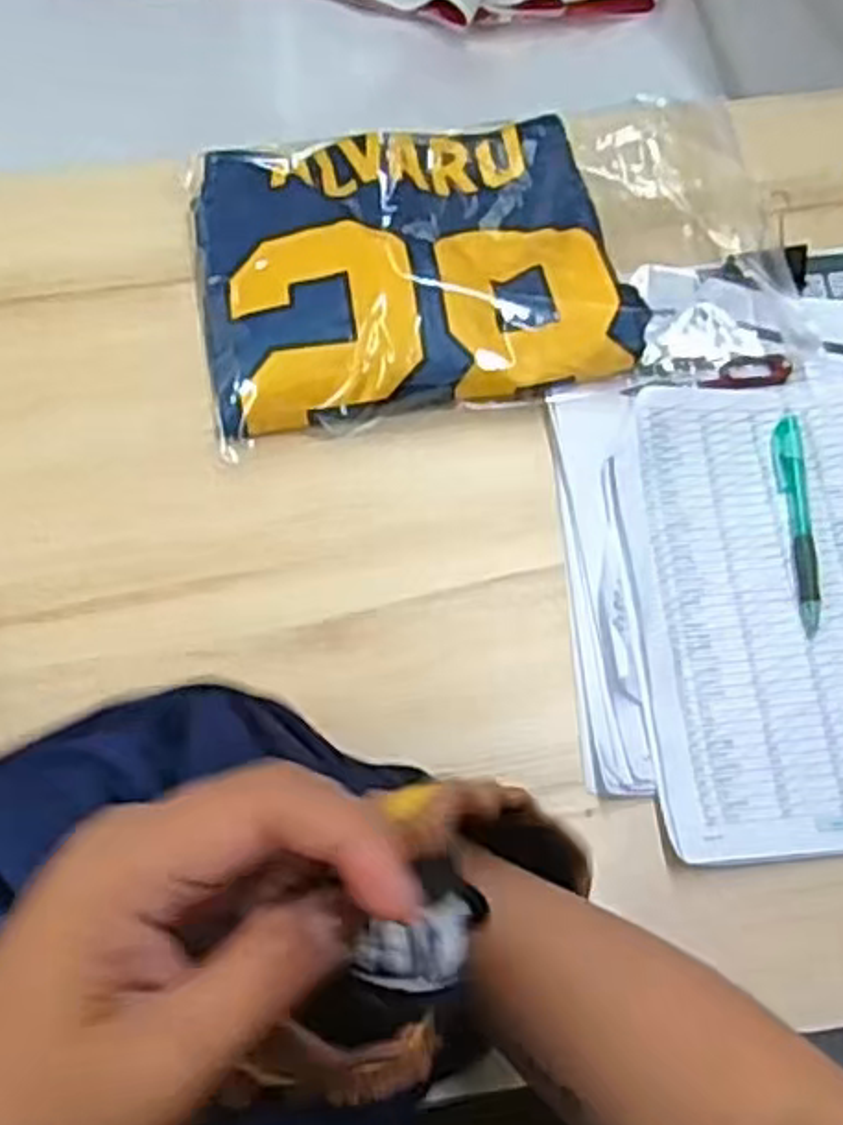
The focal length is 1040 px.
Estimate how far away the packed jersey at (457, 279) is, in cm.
64.4
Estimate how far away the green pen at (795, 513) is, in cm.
60.2
